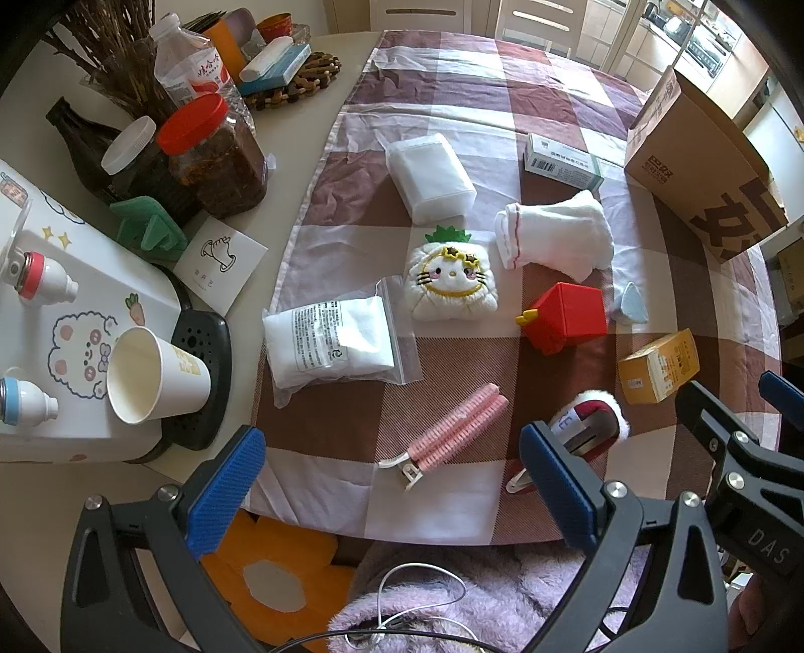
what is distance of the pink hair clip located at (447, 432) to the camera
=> Somewhere near 21.5 centimeters.
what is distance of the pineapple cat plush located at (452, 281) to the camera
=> Somewhere near 22.6 centimeters.
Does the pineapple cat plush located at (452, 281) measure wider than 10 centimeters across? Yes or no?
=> No
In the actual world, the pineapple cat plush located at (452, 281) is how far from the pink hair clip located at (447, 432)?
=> approx 11.1 centimeters
